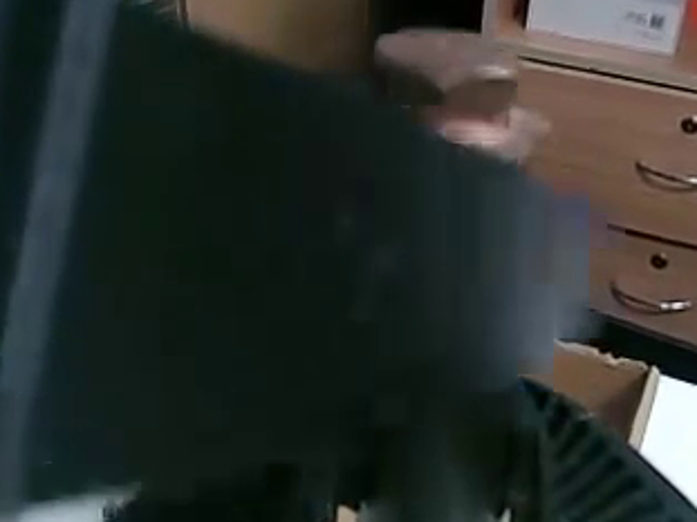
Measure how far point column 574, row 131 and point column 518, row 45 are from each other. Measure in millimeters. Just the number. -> 108
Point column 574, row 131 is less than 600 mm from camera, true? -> No.
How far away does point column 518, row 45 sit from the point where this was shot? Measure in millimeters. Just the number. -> 1057
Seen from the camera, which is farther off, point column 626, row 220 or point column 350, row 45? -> point column 350, row 45
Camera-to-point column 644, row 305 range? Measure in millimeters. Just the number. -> 1123
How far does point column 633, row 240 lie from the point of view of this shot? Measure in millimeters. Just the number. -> 1091
